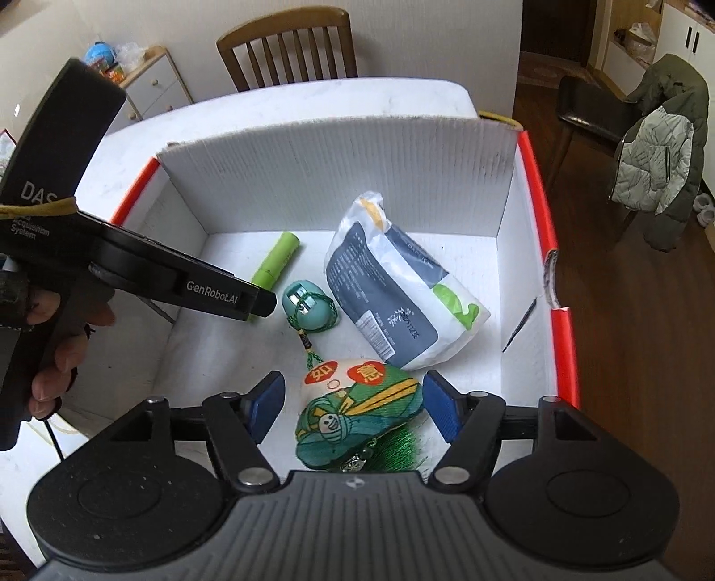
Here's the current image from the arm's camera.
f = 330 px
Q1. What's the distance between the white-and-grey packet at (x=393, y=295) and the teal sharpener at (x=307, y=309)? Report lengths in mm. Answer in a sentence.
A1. The Euclidean distance from the white-and-grey packet at (x=393, y=295) to the teal sharpener at (x=307, y=309) measures 64 mm.

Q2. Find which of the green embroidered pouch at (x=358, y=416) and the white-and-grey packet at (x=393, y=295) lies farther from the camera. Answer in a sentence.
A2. Between the green embroidered pouch at (x=358, y=416) and the white-and-grey packet at (x=393, y=295), the object deeper in the scene is the white-and-grey packet.

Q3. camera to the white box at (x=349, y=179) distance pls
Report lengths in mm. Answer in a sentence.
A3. From where the picture was taken, the white box at (x=349, y=179) is about 231 mm away.

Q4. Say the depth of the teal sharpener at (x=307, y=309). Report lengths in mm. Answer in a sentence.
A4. Looking through the camera, the teal sharpener at (x=307, y=309) is about 229 mm away.

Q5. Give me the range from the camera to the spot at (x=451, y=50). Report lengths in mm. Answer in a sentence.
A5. The z-distance from the camera to the spot at (x=451, y=50) is 864 mm.

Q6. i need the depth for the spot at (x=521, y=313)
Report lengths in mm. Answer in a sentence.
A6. The estimated depth of the spot at (x=521, y=313) from the camera is 167 mm.

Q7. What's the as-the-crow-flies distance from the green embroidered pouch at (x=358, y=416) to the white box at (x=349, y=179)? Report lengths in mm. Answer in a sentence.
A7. The 3D distance between the green embroidered pouch at (x=358, y=416) and the white box at (x=349, y=179) comes to 161 mm.

